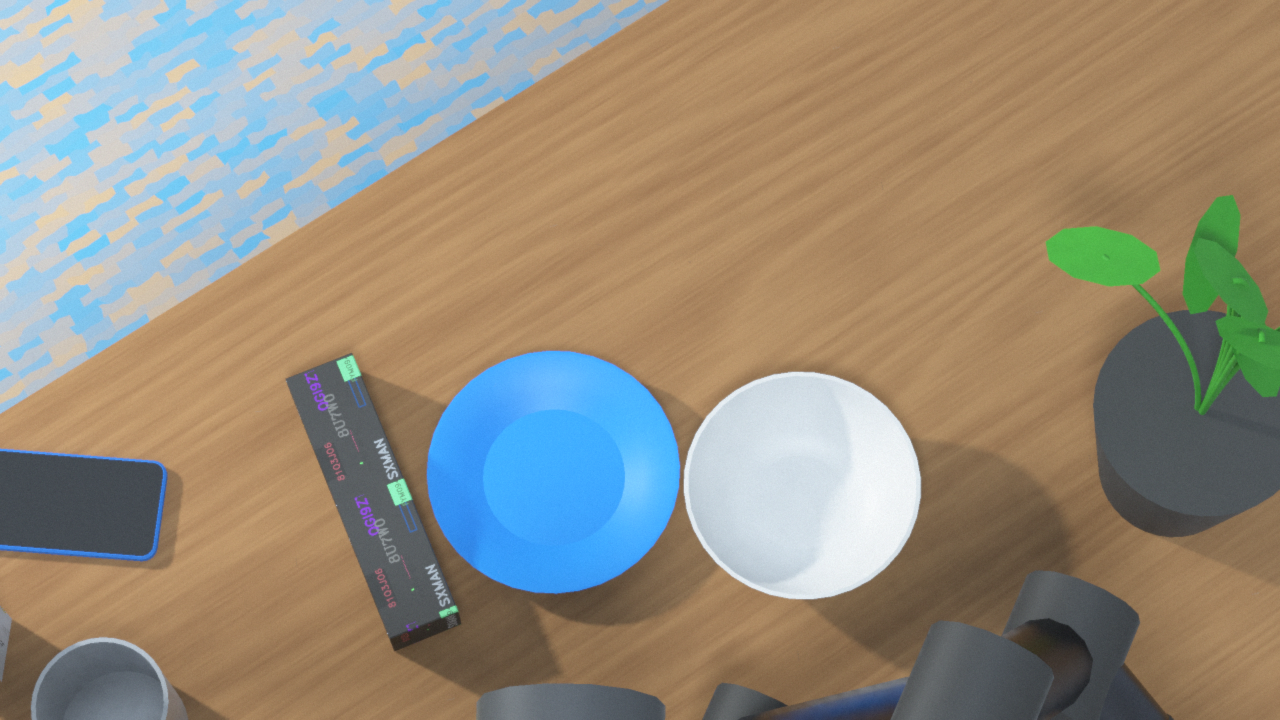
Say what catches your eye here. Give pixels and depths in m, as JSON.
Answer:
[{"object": "bowl", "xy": [802, 485], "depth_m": 2.082}]

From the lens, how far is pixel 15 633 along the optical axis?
2.055 metres

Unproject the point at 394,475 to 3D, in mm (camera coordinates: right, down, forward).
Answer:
(-170, 80, 2050)

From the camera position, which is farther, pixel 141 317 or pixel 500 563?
pixel 141 317

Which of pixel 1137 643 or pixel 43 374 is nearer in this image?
pixel 1137 643

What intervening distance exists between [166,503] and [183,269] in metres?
1.008

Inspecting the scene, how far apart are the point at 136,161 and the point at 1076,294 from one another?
129.4cm

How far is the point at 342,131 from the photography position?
10.212ft

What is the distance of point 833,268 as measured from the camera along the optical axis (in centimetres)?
213.9

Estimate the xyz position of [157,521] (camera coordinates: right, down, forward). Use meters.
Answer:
(-0.337, 0.113, 2.072)

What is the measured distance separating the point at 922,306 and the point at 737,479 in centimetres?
18.8

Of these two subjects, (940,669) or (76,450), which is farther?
(76,450)

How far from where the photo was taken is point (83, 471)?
2.084 m

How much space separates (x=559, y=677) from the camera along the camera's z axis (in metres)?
2.043

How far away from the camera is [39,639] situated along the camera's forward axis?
2053 mm

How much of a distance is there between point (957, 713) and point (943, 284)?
659mm

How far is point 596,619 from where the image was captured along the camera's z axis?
2.056 metres

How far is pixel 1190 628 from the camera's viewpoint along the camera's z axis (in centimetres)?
205.2
